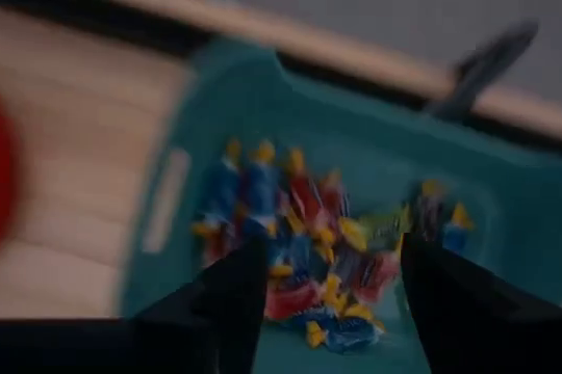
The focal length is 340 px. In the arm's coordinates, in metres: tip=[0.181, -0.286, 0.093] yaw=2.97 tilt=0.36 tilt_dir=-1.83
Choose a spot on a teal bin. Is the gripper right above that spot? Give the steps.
Teal bin: at (543, 197)
Going straight down, the gripper lands at: (309, 221)
Error right in the image ≈ 0.122 m
Error up in the image ≈ 0.013 m
Image right, in the arm's axes = (cos(yaw), sin(yaw)) = (cos(2.97), sin(2.97)) = (-0.985, 0.171)
Image up, in the arm's axes = (-sin(yaw), cos(yaw)) = (-0.171, -0.985)
Move = error right * image right + error up * image up = 0.122 * (-0.985, 0.171) + 0.013 * (-0.171, -0.985) = (-0.122, 0.008) m
New position = tip + move = (0.181, -0.286) + (-0.122, 0.008) = (0.059, -0.278) m
Distance to move = sqrt((-0.122)^2 + 0.008^2) = 0.122 m
Lined up (within 0.02 m)? 0.122 >= 0.02, so no
